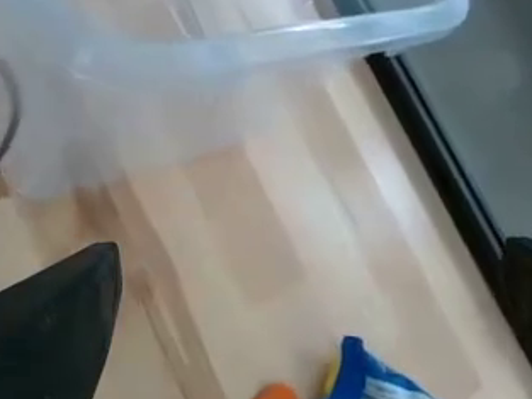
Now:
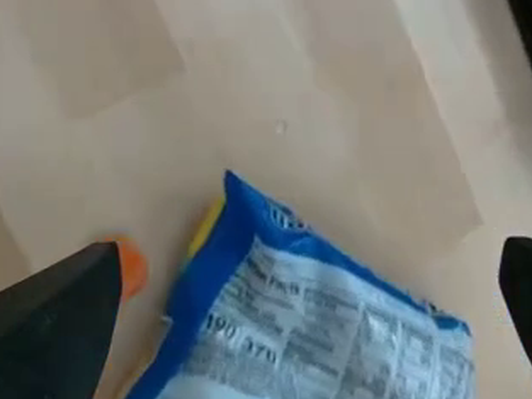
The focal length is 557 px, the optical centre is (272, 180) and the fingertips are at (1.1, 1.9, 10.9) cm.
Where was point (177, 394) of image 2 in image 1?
out of view
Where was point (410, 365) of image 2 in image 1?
out of view
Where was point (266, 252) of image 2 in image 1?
[377, 384]
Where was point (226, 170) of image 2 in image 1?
[344, 336]
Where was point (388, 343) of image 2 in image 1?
out of view
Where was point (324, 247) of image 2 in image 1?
[411, 383]
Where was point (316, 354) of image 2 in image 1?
out of view
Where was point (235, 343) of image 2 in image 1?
out of view
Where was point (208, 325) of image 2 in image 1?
out of view
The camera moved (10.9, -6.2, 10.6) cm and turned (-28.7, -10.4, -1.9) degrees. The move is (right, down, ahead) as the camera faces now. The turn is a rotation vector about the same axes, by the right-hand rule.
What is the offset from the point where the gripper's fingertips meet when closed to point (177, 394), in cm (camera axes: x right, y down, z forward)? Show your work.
Match in image 1: out of view, so can't triangulate
Depth by eye ≈ 17.0 cm
Right of the camera = (x − centre x) × depth ÷ focal length = (177 − 272) × 17.0 ÷ 557 = -2.9 cm
Down from the camera = (y − centre y) × depth ÷ focal length = (394 − 180) × 17.0 ÷ 557 = 6.5 cm
Offset = (right, down, depth) − fingertips = (-2.9, 6.5, 17.0) − (1.1, 1.9, 10.9) = (-4.0, 4.6, 6.1) cm
Between the fingers? no
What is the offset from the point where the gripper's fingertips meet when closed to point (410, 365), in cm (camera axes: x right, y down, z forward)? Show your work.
Match in image 1: out of view, so can't triangulate
Depth by eye ≈ 18.4 cm
Right of the camera = (x − centre x) × depth ÷ focal length = (410 − 272) × 18.4 ÷ 557 = 4.6 cm
Down from the camera = (y − centre y) × depth ÷ focal length = (365 − 180) × 18.4 ÷ 557 = 6.1 cm
Offset = (right, down, depth) − fingertips = (4.6, 6.1, 18.4) − (1.1, 1.9, 10.9) = (3.5, 4.2, 7.5) cm
Between the fingers? no
